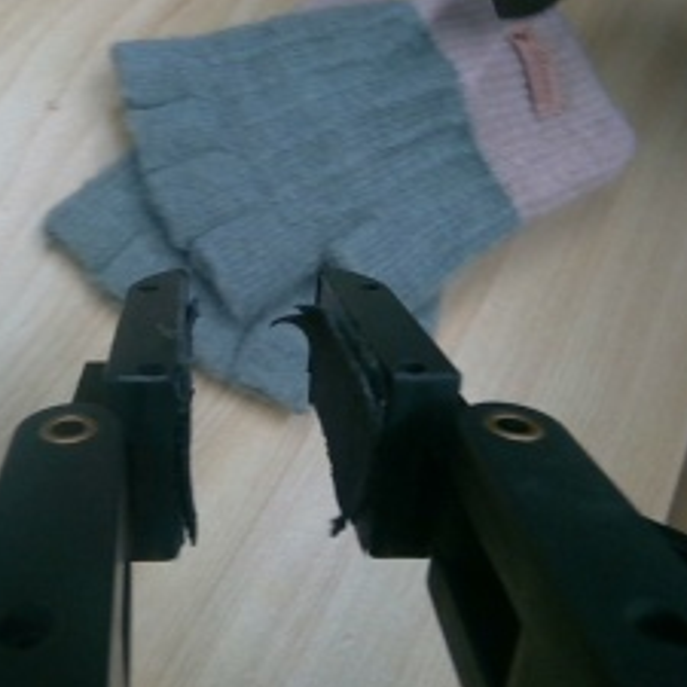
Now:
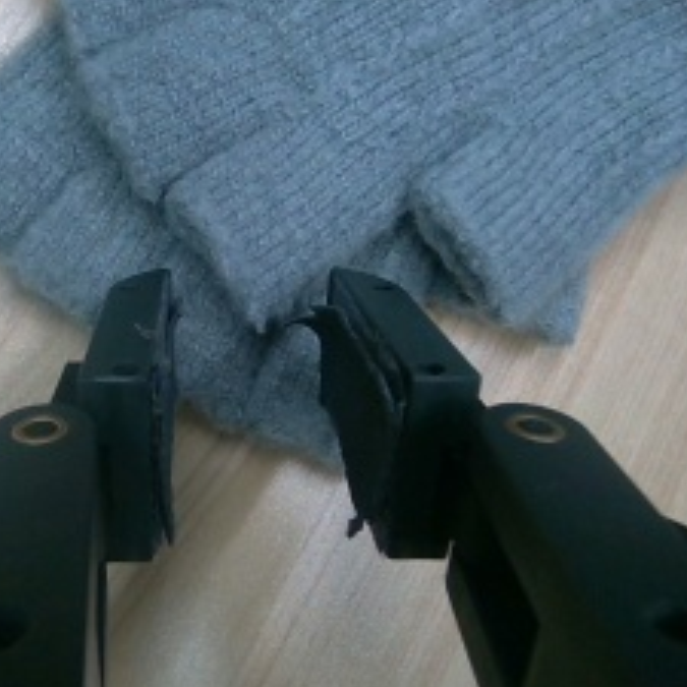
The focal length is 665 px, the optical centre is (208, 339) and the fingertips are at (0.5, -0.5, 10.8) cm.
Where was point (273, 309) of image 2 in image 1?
[247, 310]
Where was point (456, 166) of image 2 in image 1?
[351, 239]
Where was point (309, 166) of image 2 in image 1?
[269, 234]
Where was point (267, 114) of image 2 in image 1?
[247, 206]
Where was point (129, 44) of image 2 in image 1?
[174, 167]
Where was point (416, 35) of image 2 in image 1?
[329, 169]
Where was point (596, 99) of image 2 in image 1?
[434, 208]
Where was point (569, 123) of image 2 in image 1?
[418, 220]
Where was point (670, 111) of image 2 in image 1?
[476, 216]
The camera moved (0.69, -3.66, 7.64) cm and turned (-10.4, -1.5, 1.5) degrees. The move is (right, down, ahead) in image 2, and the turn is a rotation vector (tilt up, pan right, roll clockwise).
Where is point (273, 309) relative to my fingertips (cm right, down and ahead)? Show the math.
Match in image 1: (247, 310)
Lens distortion: small
Corrected for the turn = (247, 310) rotated by (10.4, 1.5, -1.5) degrees = (263, 185)
Disparity in y = 185 − 309 = -124 px
Pixels from centre = 185 − 339 = -154 px
Depth = (focal length × move down − pixels from centre × move ahead) ÷ disparity = (665 × (-3.66) − (-154) × 7.64) ÷ (-124) = (-2433.9 − (-1176.56)) ÷ (-124) = -1257.34 ÷ (-124) = 10.1 cm
Right of the camera = (x − centre x) × depth ÷ focal length = (273 − 208) × 10.1 ÷ 665 = 1.0 cm
Down from the camera = (y − centre y) × depth ÷ focal length = (309 − 339) × 10.1 ÷ 665 = -0.5 cm
Offset = (right, down, depth) − fingertips = (1.0, -0.5, 10.1) − (0.5, -0.5, 10.8) = (0.5, 0.0, -0.7) cm
Between the fingers? yes
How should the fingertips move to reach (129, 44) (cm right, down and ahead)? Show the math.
Match in image 1: (174, 167)
Lens distortion: small
Corrected for the turn = (174, 167) rotated by (10.4, 1.5, -1.5) degrees = (183, 31)
Disparity in x = 183 − 129 = 54 px
Pixels from centre = 183 − 208 = -25 px
Depth = (focal length × move right − pixels from centre × move ahead) ÷ disparity = (665 × 0.69 − (-25) × 7.64) ÷ 54 = (458.85 − (-191)) ÷ 54 = 649.85 ÷ 54 = 12.0 cm
Right of the camera = (x − centre x) × depth ÷ focal length = (129 − 208) × 12.0 ÷ 665 = -1.4 cm
Down from the camera = (y − centre y) × depth ÷ focal length = (44 − 339) × 12.0 ÷ 665 = -5.3 cm
Offset = (right, down, depth) − fingertips = (-1.4, -5.3, 12.0) − (0.5, -0.5, 10.8) = (-1.9, -4.8, 1.2) cm
Between the fingers? no
